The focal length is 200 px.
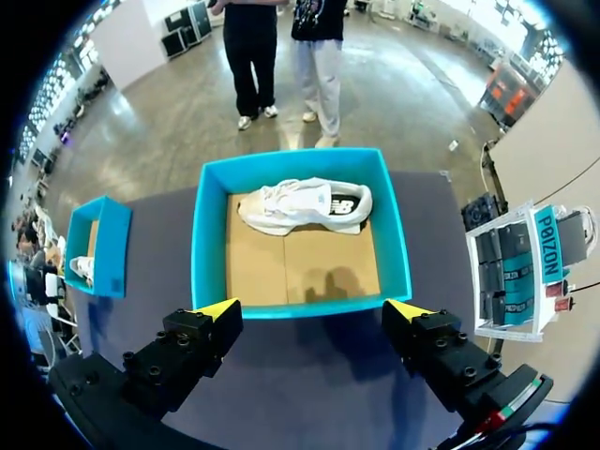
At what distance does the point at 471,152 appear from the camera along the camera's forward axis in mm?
1598

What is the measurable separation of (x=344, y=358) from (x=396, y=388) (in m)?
0.181

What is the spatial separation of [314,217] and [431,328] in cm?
31.8

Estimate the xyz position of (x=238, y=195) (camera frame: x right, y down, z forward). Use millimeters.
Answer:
(-192, -90, 478)

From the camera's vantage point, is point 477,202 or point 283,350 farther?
point 477,202

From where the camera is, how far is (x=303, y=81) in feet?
3.939

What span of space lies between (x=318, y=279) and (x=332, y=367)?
8.49 inches

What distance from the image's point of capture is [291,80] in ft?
5.900

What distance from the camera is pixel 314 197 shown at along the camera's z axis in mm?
373

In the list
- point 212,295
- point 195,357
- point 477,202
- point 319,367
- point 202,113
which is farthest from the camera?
point 202,113

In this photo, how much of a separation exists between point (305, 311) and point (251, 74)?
5.333 feet

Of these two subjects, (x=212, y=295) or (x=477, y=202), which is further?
(x=477, y=202)

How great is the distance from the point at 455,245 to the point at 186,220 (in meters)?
0.763

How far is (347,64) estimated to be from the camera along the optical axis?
202.3 centimetres

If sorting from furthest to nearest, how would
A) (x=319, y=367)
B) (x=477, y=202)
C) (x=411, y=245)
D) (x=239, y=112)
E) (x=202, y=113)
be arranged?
(x=202, y=113), (x=239, y=112), (x=477, y=202), (x=411, y=245), (x=319, y=367)

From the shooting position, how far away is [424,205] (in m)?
0.494

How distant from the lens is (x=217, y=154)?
57.48 inches

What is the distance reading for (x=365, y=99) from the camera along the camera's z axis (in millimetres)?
1733

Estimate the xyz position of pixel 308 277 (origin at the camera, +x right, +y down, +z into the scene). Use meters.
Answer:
(-0.009, 0.104, 0.426)

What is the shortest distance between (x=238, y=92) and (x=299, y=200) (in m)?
1.471

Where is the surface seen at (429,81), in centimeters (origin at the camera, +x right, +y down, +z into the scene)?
(187.1, -240.0, 205.9)

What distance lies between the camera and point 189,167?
1425 mm

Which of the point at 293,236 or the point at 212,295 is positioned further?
the point at 293,236
